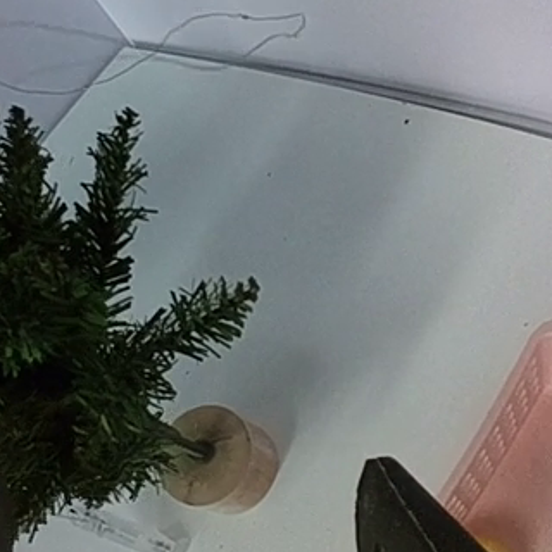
horizontal and vertical fingertip correction for the pink basket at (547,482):
22.7 centimeters right, 20.4 centimeters down
distance from camera to the pink basket:
29.5 centimeters
